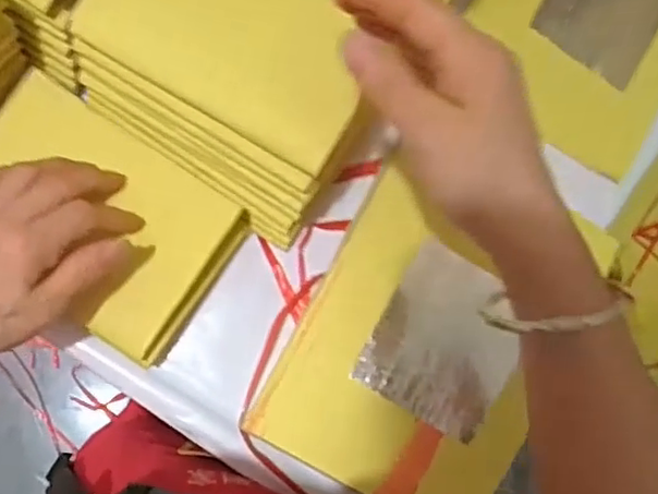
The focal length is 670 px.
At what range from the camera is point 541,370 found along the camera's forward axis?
0.299 meters

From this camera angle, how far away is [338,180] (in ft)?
1.596

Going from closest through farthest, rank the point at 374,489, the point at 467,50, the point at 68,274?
the point at 467,50
the point at 68,274
the point at 374,489

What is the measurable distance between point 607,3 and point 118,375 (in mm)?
453

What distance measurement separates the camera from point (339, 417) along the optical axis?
1.331 feet

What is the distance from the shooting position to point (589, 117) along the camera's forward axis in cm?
53.9

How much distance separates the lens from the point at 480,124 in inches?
10.95

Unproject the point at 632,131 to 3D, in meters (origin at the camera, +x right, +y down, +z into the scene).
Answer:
(0.221, -0.080, 0.531)

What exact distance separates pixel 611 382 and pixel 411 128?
5.20 inches

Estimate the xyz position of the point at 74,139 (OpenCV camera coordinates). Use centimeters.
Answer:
(-23.8, -9.7, 62.9)

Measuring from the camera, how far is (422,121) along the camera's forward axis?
28.3 cm

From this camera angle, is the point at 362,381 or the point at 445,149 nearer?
the point at 445,149

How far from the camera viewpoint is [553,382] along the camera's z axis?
0.972 feet

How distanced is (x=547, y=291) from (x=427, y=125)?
0.270 ft

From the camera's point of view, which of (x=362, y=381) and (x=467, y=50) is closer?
(x=467, y=50)

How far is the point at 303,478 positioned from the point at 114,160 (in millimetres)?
361

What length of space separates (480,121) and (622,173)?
0.972 feet

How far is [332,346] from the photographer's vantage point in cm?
41.2

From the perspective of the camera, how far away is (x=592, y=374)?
28.4 centimetres

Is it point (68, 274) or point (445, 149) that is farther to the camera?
point (68, 274)

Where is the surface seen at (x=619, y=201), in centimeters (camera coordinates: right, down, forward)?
(21.2, -2.9, 52.3)

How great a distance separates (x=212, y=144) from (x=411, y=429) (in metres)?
0.209

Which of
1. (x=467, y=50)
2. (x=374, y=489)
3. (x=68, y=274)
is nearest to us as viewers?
(x=467, y=50)
